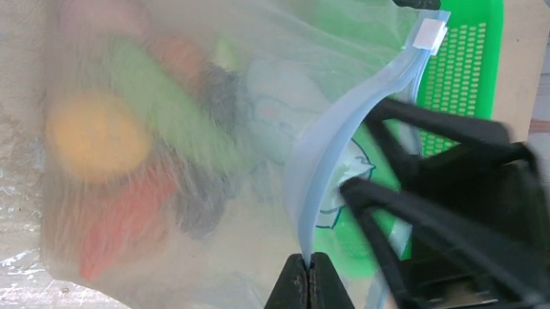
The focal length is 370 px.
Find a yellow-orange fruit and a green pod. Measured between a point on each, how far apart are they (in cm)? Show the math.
Yellow-orange fruit: pixel (95, 136), depth: about 30.3 cm
Green pod: pixel (158, 102), depth: about 32.4 cm
Gap across the image: about 5.3 cm
Depth gap = 32.4 - 30.3 = 2.1 cm
Distance = sqrt(gap across the image^2 + depth gap^2) = sqrt(5.3^2 + 2.1^2) = 5.7 cm
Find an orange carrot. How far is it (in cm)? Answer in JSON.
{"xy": [124, 221], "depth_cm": 32.1}
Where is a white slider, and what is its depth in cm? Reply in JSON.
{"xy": [432, 33], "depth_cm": 17.1}
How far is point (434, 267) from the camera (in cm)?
16.7
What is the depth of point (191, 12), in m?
0.337
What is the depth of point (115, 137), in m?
0.309
